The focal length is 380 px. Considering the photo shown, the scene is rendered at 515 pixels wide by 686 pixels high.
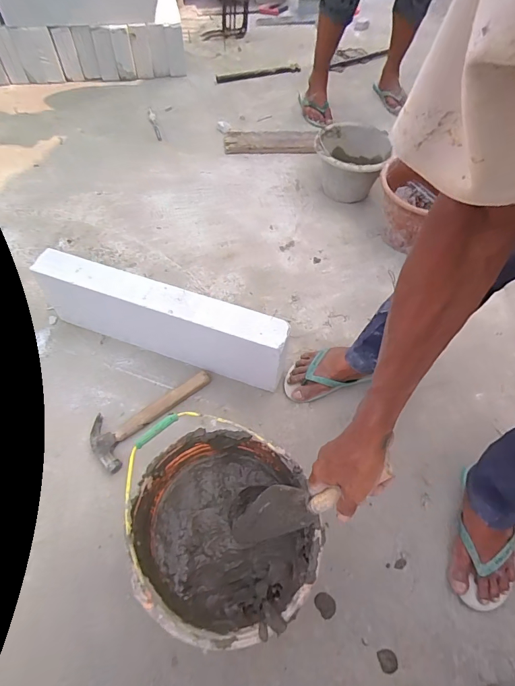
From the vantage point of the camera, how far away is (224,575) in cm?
63.2

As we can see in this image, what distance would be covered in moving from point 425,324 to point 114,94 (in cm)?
183.6

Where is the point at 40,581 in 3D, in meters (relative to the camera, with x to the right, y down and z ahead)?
(-0.390, 0.430, 0.692)

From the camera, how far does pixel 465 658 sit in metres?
0.68

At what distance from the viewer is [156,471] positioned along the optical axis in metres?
0.62

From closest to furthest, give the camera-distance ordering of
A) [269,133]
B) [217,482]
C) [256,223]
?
[217,482] < [256,223] < [269,133]

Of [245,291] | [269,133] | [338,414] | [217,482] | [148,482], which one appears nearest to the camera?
[148,482]

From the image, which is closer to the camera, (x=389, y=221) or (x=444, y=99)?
(x=444, y=99)

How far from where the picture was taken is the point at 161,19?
80.73 inches

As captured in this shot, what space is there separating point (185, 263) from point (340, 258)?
469mm

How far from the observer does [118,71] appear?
1.76m

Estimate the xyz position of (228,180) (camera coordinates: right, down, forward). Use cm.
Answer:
(-10.2, -57.9, 136.8)

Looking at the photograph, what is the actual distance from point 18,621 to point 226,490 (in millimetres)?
410

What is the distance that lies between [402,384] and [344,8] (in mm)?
1505

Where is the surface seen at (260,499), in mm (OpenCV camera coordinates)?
(5, 237, 581)

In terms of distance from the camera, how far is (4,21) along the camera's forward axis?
5.669 feet

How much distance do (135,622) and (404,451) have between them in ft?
2.03

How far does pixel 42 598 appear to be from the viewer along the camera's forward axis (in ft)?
2.22

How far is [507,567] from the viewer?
0.73m

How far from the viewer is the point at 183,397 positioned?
2.931 ft

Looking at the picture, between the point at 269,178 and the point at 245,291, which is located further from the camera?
the point at 269,178

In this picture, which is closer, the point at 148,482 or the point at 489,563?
the point at 148,482

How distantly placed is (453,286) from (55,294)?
0.90 meters
